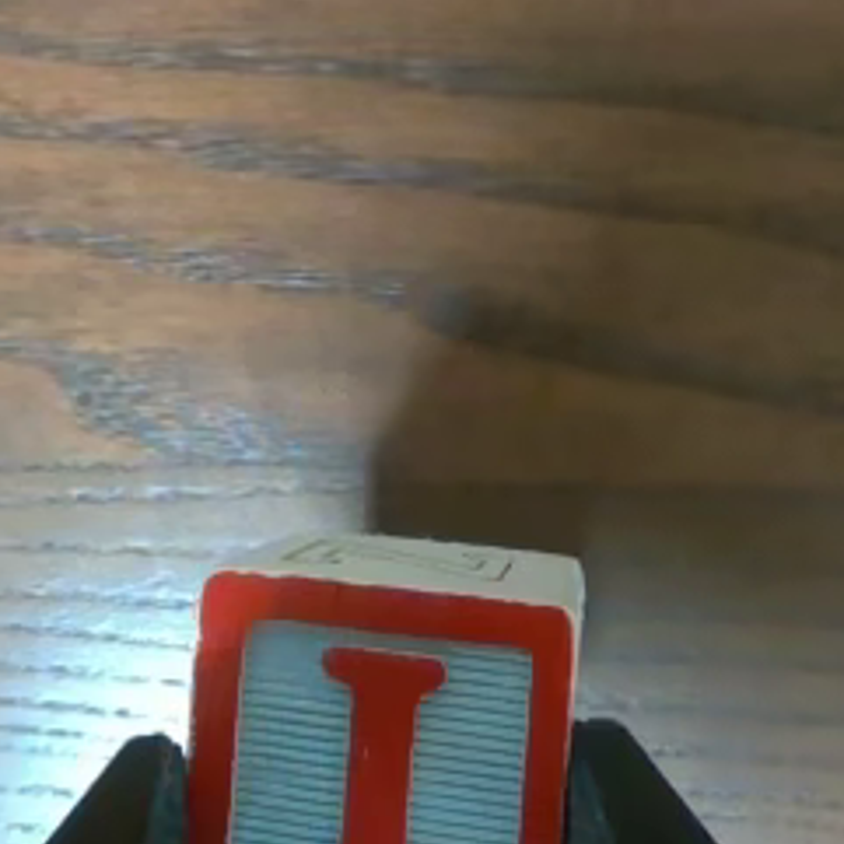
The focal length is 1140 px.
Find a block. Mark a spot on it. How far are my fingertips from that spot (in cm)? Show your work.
Where the fingertips would meet: at (351, 822), depth: about 9.5 cm
Block: at (383, 660), depth: about 8.3 cm
Forward = object depth - fingertip depth = 8.3 - 9.5 = -1.2 cm
Right of the fingertips: about 0.2 cm
Down from the fingertips: about -1.6 cm
Straight-line distance = sqrt(forward^2 + right^2 + down^2) = sqrt((-1.2)^2 + 0.2^2 + (-1.6)^2) = 2.0 cm
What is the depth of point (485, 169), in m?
0.129
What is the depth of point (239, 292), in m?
0.134
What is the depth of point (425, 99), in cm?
12.9
